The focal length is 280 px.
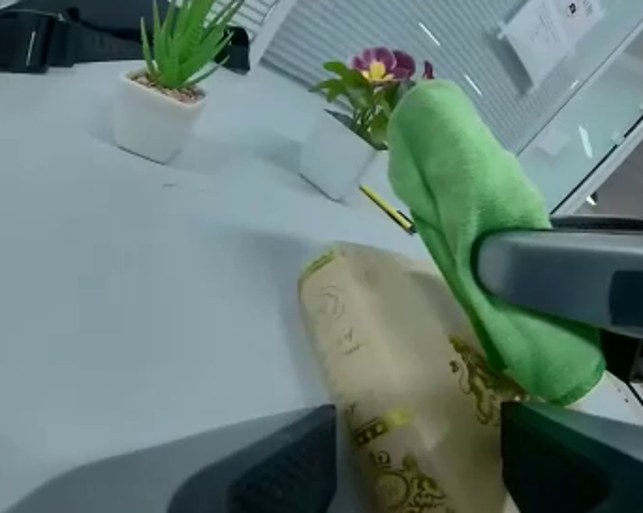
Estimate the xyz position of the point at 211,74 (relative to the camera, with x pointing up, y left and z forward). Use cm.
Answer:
(26.3, 17.5, 39.3)

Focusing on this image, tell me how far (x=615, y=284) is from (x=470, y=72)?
0.983 metres

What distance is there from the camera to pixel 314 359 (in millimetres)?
135

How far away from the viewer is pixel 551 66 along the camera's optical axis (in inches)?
28.10

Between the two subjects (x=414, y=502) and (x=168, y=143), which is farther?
(x=168, y=143)

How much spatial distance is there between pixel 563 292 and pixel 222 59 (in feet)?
1.902

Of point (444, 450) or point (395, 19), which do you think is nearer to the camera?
point (444, 450)

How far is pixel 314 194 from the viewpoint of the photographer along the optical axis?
0.888ft

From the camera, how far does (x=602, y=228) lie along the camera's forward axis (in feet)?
0.302

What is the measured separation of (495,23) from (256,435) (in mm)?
1065

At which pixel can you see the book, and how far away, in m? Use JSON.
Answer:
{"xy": [407, 451], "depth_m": 0.078}

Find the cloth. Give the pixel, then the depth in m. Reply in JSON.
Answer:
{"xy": [454, 170], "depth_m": 0.093}

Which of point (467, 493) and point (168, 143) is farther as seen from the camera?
point (168, 143)

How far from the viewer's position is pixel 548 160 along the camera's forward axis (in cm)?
119.2

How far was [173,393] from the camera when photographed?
0.315 feet

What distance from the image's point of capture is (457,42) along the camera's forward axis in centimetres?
65.7

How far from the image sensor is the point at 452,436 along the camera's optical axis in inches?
3.13

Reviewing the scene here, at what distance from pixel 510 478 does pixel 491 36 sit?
1056mm

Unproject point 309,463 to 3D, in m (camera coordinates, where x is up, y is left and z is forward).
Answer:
(-0.057, 0.007, 0.071)
